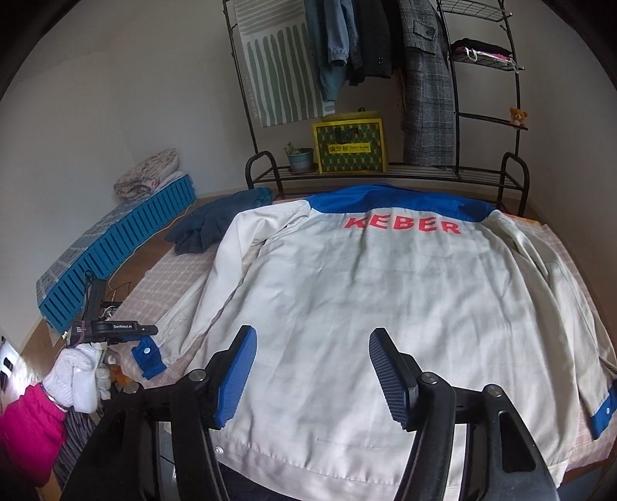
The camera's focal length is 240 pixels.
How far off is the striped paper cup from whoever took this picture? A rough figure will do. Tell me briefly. I can't find the striped paper cup in this picture.
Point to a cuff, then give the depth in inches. [149, 357], 13 in
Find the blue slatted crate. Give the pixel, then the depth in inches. [116, 247], 53 in
